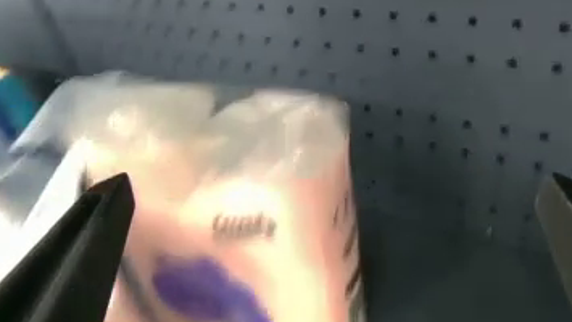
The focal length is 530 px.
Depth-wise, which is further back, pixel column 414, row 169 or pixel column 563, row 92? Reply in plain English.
Pixel column 414, row 169 lies farther out.
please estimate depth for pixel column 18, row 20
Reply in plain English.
About 56.3 centimeters.
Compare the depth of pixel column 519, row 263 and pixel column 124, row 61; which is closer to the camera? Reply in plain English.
It looks like pixel column 519, row 263 is nearer.
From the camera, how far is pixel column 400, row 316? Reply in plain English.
Somewhere near 38.2 centimeters.
